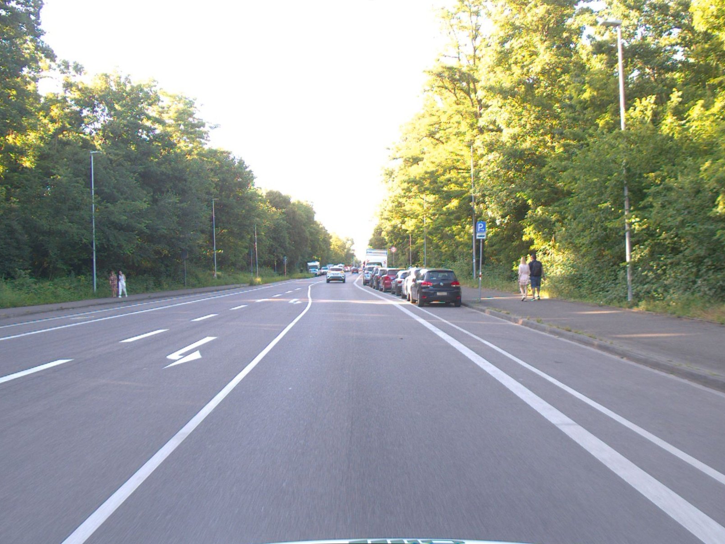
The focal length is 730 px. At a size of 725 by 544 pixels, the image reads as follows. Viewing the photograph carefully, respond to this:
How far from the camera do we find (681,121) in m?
25.0

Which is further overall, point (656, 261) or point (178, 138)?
point (178, 138)

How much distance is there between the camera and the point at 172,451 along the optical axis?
6187 mm

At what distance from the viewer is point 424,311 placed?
25.3m

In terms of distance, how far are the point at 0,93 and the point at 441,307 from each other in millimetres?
25563

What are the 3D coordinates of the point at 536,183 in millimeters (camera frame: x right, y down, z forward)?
(8432, -4074, 35367)

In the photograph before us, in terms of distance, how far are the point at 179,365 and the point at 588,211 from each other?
19.9 m

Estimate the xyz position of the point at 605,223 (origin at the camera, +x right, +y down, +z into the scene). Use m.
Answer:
(8.47, -1.62, 25.46)

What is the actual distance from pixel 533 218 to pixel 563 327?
59.2 ft

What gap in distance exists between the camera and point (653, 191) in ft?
71.6

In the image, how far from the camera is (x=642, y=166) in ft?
73.4

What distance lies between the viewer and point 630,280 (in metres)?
23.1

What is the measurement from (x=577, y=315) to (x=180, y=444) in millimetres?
16138

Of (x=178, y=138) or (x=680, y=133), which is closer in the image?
(x=680, y=133)

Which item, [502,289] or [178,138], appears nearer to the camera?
[502,289]

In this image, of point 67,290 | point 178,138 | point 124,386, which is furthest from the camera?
point 178,138

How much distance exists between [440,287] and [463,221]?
773 inches

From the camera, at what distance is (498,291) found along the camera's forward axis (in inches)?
1437

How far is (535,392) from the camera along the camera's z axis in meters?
9.21

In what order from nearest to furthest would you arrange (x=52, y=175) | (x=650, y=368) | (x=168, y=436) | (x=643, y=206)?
(x=168, y=436), (x=650, y=368), (x=643, y=206), (x=52, y=175)

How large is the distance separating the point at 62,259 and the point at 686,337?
39312 millimetres

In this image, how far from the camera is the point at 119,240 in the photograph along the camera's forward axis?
4731 centimetres

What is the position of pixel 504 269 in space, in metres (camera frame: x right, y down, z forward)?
(8.49, -0.12, 43.59)
